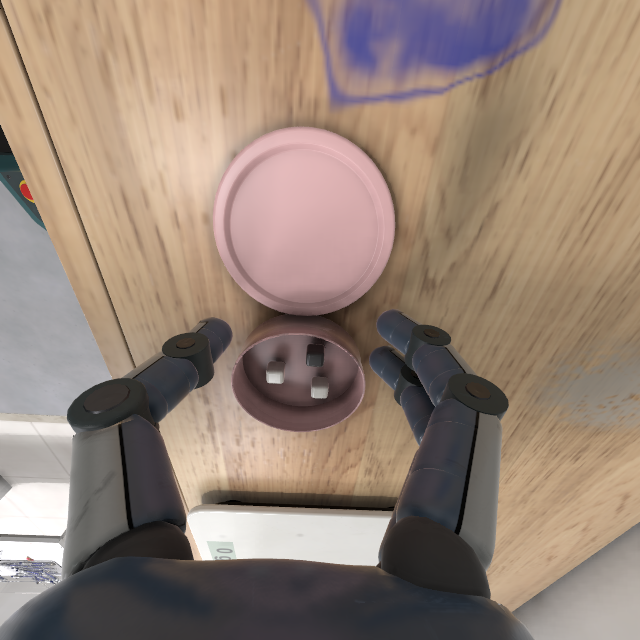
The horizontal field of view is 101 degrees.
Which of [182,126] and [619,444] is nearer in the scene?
[182,126]

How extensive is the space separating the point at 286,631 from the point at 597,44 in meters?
0.172

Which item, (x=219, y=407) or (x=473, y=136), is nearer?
(x=473, y=136)

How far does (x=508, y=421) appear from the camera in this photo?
185 millimetres

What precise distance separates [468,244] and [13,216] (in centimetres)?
133.0

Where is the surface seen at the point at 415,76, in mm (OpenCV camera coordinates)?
(34, -86, 93)

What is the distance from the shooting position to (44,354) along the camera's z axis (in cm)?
114.1

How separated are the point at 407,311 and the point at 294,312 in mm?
61

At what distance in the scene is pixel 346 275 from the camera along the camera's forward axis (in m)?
0.124

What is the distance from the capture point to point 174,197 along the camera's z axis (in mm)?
114

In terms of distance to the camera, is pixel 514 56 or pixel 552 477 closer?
pixel 514 56

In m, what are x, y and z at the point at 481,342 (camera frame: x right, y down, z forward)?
(0.093, 0.013, 0.152)

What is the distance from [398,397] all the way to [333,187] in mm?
89

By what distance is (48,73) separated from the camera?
94 mm

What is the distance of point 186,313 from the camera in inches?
5.63

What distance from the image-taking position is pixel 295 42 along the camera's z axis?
0.090 meters

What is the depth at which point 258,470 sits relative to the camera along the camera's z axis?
0.217m

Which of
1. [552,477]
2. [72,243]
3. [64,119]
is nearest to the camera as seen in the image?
[64,119]

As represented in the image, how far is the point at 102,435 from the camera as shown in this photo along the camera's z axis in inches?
2.39

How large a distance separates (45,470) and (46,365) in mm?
923

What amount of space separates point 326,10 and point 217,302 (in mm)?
120

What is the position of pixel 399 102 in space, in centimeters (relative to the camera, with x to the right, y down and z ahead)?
(2.9, -8.0, 9.7)

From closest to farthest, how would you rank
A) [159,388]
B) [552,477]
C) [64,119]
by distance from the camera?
[159,388] → [64,119] → [552,477]
